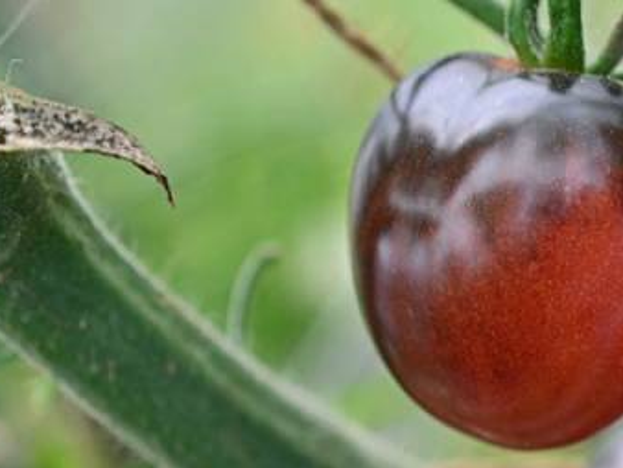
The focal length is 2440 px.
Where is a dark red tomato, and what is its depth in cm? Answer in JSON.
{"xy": [526, 244], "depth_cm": 21.7}
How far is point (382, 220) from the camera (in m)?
0.22
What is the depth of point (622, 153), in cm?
21.6
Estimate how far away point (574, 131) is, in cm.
21.5
